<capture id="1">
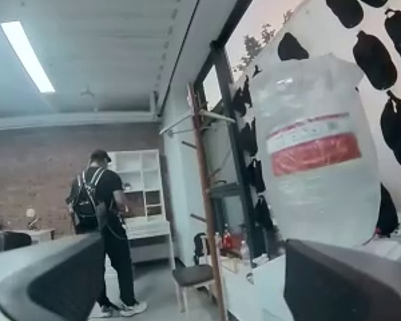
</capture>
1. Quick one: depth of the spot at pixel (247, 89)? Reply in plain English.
Roughly 5.1 feet from the viewpoint.
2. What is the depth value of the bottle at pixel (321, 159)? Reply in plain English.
The bottle at pixel (321, 159) sits about 1.2 feet away.
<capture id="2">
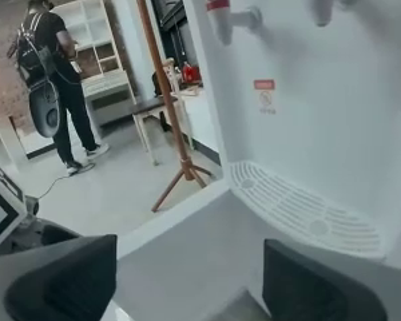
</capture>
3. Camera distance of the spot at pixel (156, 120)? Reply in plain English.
Depth: 8.3 feet.
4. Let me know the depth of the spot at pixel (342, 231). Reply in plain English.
Somewhere near 0.6 feet.
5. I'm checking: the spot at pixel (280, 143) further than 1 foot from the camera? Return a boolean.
False
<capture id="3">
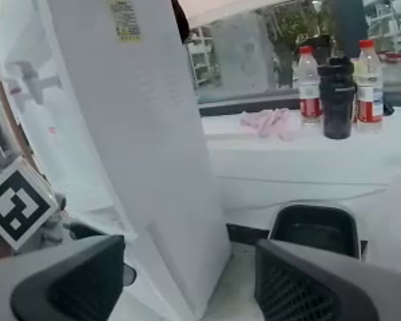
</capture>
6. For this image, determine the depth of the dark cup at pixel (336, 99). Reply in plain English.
Looks like 1.3 feet.
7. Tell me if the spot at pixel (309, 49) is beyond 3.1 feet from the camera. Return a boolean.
False
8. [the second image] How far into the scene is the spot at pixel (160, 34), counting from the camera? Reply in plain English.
The camera is 6.2 feet from the spot at pixel (160, 34).
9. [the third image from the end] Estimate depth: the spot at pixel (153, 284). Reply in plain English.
It's about 7.7 feet away.
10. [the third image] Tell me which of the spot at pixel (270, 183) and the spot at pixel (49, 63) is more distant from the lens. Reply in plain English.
the spot at pixel (270, 183)
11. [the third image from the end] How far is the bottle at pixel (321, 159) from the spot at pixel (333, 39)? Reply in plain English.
2.8 feet or so.
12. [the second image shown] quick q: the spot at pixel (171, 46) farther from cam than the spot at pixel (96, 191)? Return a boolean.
True
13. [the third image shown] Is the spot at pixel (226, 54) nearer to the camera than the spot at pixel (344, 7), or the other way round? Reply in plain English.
The spot at pixel (344, 7) is in front.
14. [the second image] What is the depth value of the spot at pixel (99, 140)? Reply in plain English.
Estimated at 8.0 feet.
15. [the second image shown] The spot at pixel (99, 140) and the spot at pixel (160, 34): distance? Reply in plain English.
About 5.0 feet, straight-line.
